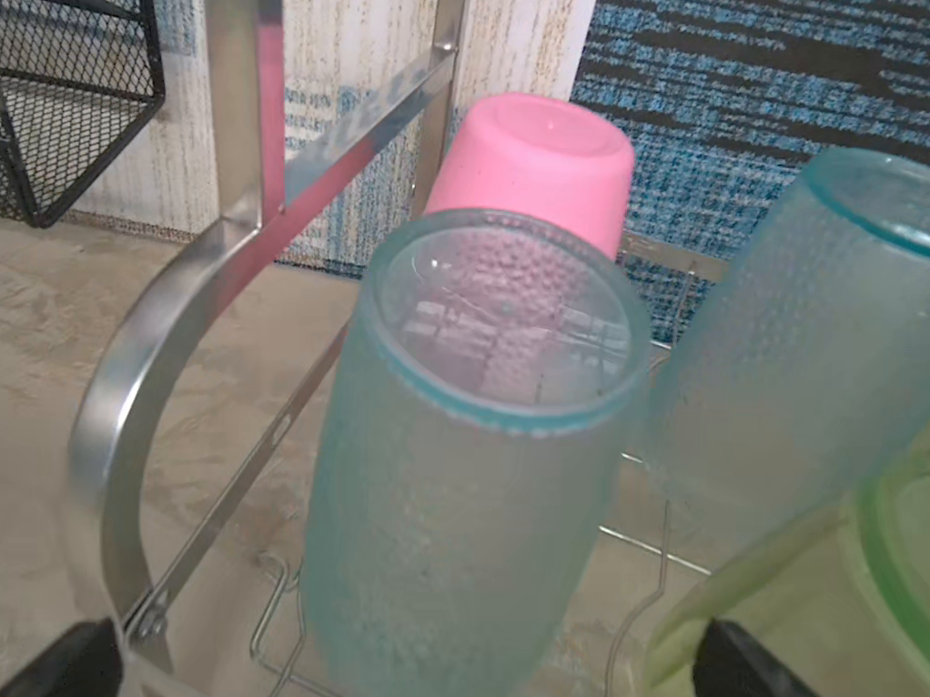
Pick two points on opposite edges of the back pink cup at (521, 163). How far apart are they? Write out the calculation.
Actual size ≈ 5.9 cm
Edges: (451, 146), (629, 189)
Apparent size = √((629 - 451)² + (189 - 146)²) = 183 px
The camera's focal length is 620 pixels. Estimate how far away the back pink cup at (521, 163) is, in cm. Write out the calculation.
Depth = focal length · actual size / apparent size = 620 · 5.9 / 183 = 20.0 cm
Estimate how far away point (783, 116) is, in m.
0.329
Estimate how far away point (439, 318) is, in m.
0.116
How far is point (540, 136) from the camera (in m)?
0.199
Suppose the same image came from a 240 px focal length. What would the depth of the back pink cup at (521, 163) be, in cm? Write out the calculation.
Depth = focal length · actual size / apparent size = 240 · 5.9 / 183 = 7.7 cm
